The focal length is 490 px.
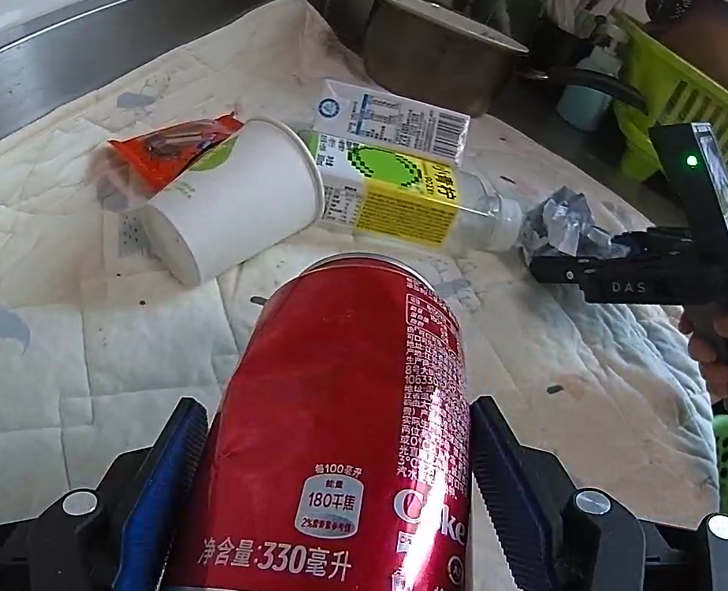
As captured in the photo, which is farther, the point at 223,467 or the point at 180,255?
the point at 180,255

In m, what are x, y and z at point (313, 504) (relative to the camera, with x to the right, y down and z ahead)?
(-0.008, 0.036, 0.077)

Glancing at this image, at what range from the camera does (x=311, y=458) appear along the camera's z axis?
8.3 centimetres

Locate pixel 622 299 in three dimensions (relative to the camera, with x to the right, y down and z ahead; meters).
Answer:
(0.154, 0.003, 0.260)

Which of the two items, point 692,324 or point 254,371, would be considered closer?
point 254,371

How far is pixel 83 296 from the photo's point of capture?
22.9cm

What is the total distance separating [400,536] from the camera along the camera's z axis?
0.247ft

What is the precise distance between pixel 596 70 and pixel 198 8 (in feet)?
1.689

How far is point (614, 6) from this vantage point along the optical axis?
62.9cm

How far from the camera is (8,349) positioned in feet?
0.636

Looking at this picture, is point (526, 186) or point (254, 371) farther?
point (526, 186)

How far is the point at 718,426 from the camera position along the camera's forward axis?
39.5 cm

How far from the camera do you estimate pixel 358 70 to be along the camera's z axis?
1.659 ft

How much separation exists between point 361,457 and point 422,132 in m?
0.280

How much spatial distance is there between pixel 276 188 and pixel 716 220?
244mm

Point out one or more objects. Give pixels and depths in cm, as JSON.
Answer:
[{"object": "red Coke can", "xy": [332, 465], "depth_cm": 8.2}, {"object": "orange wrapper", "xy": [167, 150], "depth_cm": 29.2}]

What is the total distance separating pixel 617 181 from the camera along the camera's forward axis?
52.8cm

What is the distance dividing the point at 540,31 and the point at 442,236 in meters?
0.519
